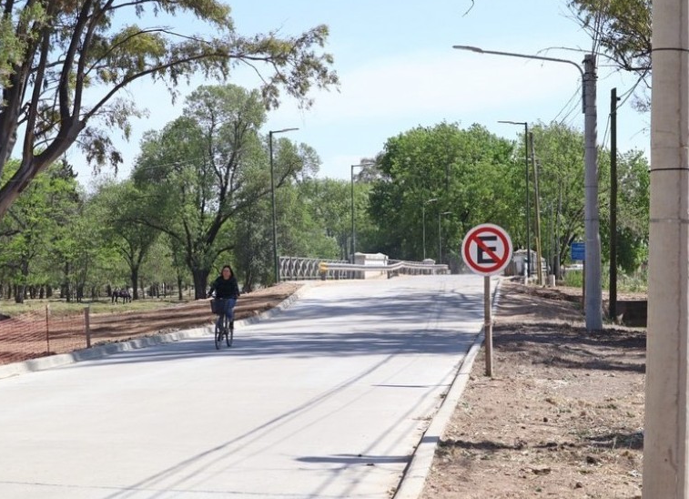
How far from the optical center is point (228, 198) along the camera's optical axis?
73.6m

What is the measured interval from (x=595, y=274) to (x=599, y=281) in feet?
0.63

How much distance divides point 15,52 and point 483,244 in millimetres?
12786

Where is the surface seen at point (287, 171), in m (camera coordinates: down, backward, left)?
(-5.47, -71.44, 4.03)

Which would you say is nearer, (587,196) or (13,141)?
(587,196)

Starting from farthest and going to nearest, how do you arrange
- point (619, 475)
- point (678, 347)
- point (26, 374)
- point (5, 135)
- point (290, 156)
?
point (290, 156)
point (5, 135)
point (26, 374)
point (619, 475)
point (678, 347)

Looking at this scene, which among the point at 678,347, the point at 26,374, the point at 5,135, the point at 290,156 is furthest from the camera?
the point at 290,156

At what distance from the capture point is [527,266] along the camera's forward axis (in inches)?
2432

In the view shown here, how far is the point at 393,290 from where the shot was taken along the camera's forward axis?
147 ft

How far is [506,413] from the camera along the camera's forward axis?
11355 mm

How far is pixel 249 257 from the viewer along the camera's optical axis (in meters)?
77.2

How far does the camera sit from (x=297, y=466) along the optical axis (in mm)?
8688

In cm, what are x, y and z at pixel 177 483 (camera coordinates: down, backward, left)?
(185, -800, 132)

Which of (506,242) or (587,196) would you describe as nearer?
(506,242)

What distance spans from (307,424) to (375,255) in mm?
67616

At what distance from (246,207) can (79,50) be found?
4091 centimetres

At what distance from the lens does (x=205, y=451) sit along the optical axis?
944 centimetres

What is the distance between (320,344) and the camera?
2218 centimetres

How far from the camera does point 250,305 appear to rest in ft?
120

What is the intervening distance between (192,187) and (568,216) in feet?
94.3

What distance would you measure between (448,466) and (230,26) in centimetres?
2593

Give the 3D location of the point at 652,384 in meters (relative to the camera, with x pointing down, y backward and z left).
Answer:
(0.72, -5.45, -1.65)

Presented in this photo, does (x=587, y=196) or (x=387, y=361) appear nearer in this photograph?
(x=387, y=361)
